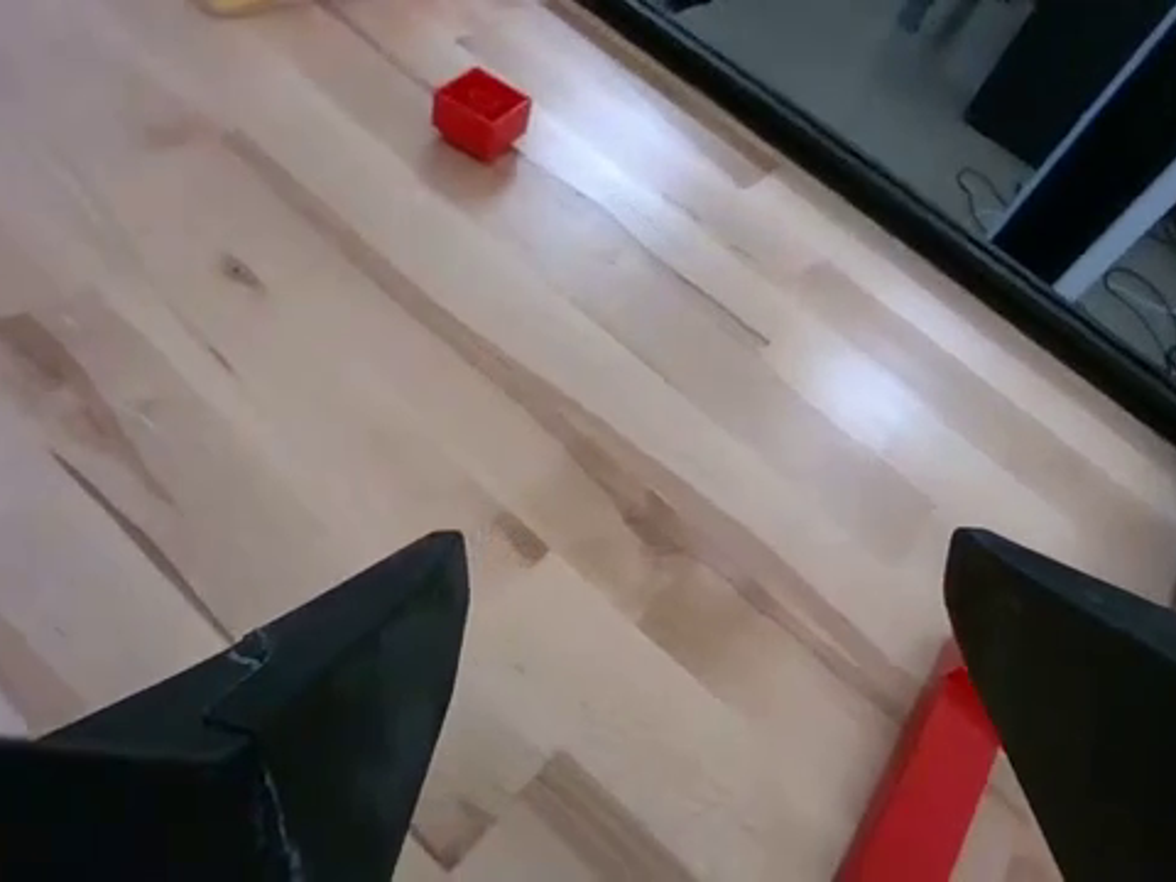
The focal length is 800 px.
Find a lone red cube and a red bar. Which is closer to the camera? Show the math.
Lone red cube: at (483, 111), depth ~ 35.8 cm
Red bar: at (927, 782), depth ~ 23.8 cm
Comparison: 23.8 < 35.8
Closer to the camera: red bar
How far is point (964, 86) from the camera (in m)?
2.584
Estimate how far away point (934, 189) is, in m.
2.136
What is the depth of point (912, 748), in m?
0.245
